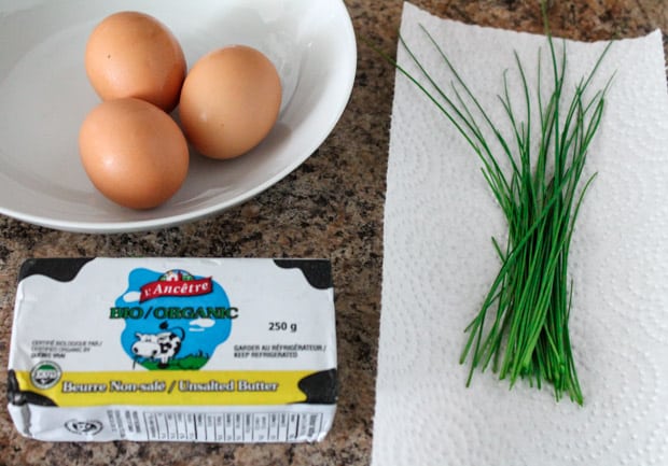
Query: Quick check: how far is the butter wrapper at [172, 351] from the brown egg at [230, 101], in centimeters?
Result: About 11 cm
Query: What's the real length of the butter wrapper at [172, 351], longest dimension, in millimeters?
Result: About 120 mm
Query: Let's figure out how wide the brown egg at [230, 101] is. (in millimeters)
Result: About 41 mm
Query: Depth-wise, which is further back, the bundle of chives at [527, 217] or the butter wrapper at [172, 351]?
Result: The bundle of chives
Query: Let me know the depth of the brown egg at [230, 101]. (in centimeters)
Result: About 47 cm
